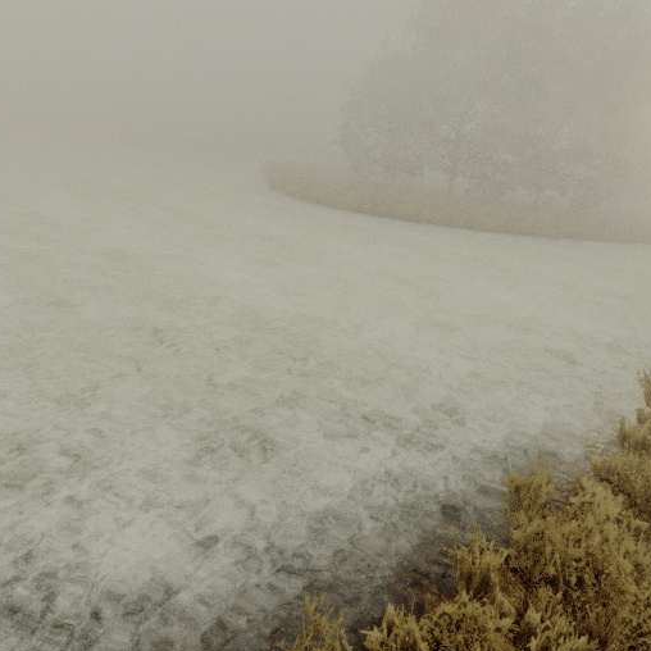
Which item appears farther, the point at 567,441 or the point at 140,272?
the point at 140,272

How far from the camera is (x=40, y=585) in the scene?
3.19 metres

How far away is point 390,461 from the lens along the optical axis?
15.5 feet

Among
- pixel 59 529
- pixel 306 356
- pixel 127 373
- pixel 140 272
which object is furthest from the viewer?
pixel 140 272

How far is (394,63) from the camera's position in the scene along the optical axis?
32.8 meters

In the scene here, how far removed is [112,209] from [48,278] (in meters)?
8.24

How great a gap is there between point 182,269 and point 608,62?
30371 mm

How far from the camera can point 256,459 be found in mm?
4649

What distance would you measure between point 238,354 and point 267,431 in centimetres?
212

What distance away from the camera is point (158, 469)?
4.38 m

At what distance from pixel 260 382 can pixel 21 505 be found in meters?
3.05

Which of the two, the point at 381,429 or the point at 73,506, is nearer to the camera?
the point at 73,506

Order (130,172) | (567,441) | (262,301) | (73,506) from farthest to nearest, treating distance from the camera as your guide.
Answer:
(130,172)
(262,301)
(567,441)
(73,506)

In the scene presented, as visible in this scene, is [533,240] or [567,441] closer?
[567,441]

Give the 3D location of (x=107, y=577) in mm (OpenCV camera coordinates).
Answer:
(-1656, 1908, 3271)

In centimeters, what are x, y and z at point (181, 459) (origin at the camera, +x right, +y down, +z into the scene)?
(-154, 143, 454)

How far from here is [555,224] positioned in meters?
23.3

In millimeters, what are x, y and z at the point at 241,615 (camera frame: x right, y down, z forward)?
(-590, 2055, 3039)

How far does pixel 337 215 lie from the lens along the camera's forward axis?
2034 centimetres

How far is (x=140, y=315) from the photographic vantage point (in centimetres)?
790

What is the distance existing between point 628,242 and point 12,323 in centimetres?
2958
